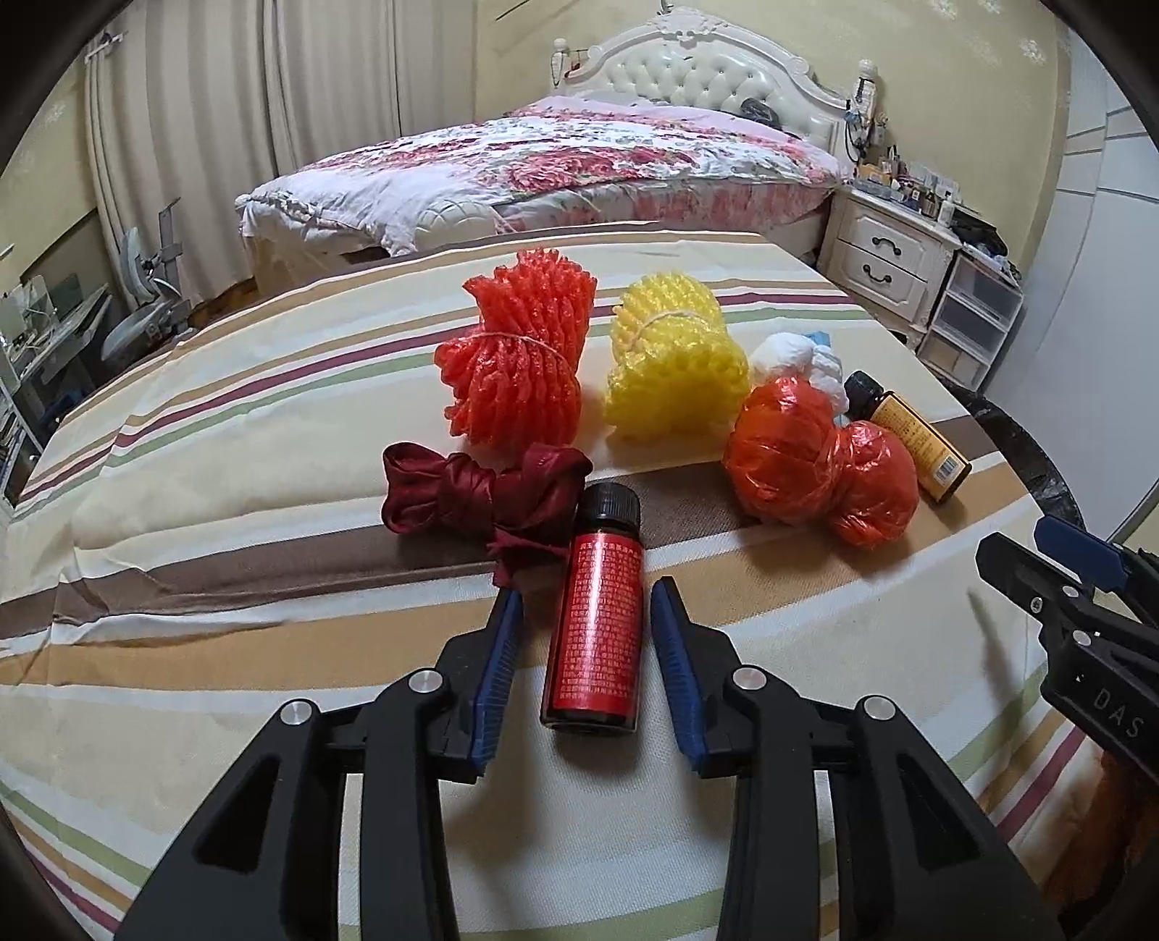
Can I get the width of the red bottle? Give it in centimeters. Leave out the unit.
2.1

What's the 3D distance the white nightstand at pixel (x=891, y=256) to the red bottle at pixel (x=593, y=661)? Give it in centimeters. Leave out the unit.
186.7

